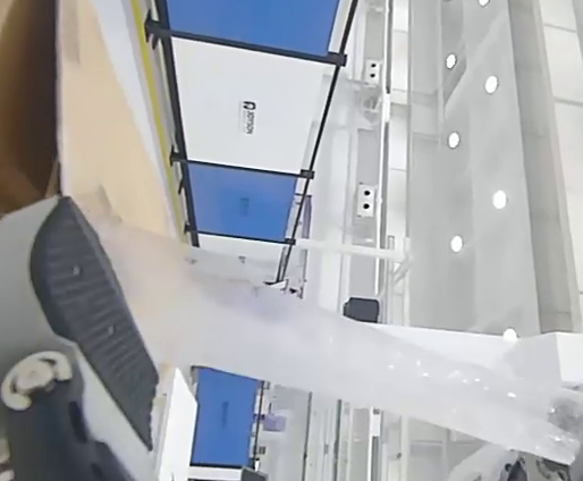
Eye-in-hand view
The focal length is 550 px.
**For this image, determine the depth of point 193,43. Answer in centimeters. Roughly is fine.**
Approximately 326 cm

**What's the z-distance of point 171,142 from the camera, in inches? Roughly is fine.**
Approximately 167 in

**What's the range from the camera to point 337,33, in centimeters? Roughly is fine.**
Approximately 309 cm

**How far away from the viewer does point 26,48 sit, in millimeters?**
Approximately 197 mm

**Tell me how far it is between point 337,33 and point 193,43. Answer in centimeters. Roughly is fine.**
Approximately 87 cm

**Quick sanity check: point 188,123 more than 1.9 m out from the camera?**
Yes

